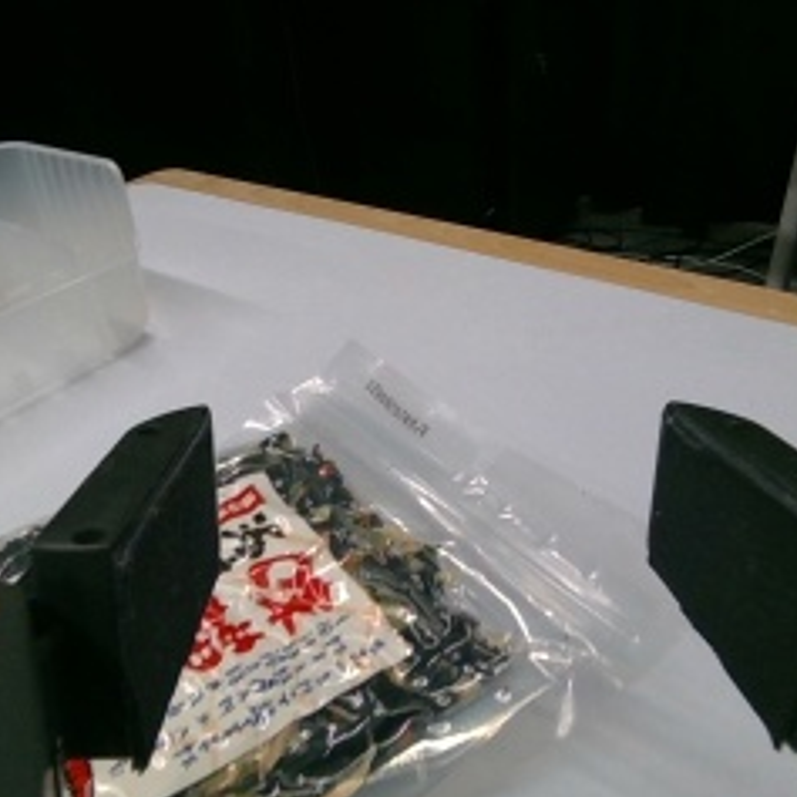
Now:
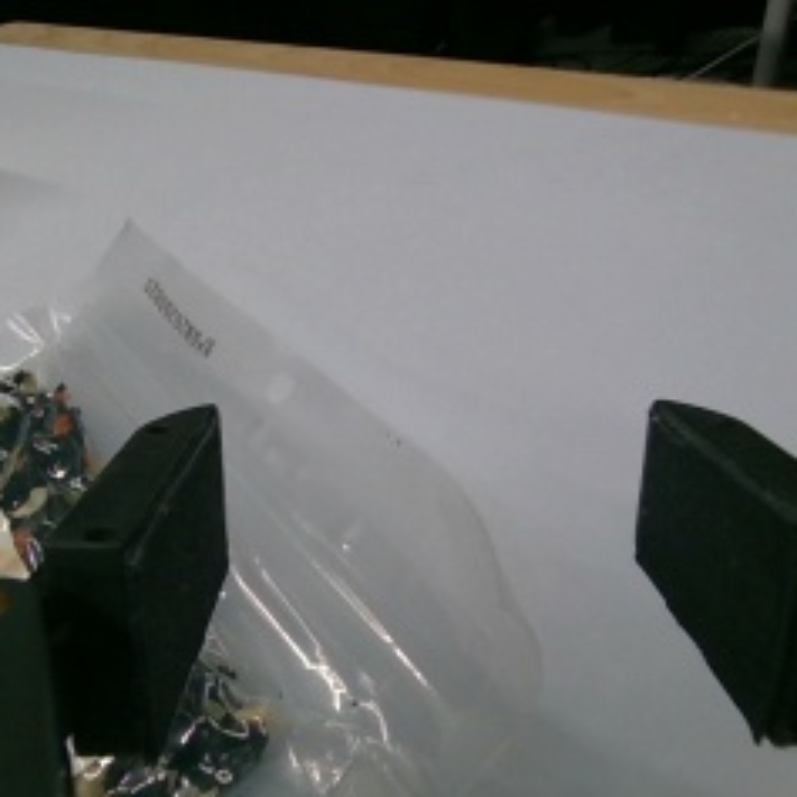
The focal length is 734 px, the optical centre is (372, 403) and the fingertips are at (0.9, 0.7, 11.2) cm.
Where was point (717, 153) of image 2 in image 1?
[764, 335]
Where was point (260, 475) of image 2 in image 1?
[477, 513]
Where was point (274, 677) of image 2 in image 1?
[510, 623]
